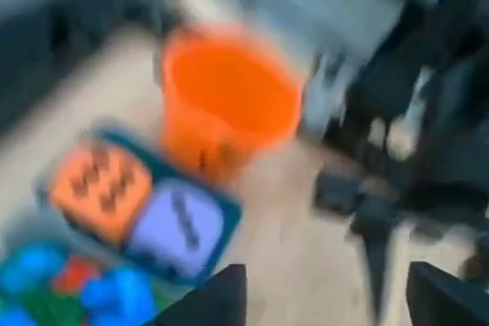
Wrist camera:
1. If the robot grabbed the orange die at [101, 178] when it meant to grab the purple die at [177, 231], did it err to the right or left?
Left.
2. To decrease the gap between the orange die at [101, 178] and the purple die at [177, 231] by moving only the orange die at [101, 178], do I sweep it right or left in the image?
Right.
